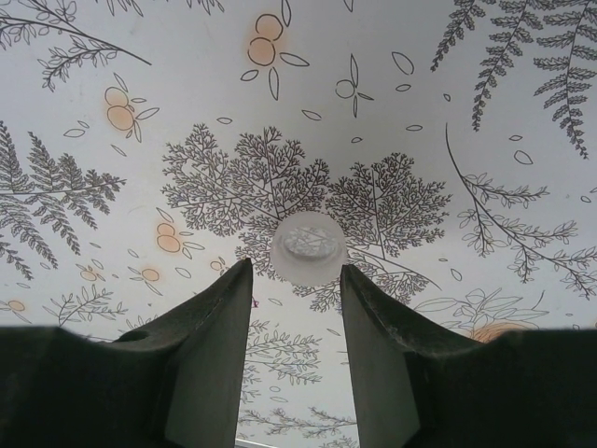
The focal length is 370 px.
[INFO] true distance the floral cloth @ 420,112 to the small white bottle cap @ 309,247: 7 centimetres
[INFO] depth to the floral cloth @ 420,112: 13 centimetres
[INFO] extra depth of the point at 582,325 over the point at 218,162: 3 centimetres
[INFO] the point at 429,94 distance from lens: 13 centimetres
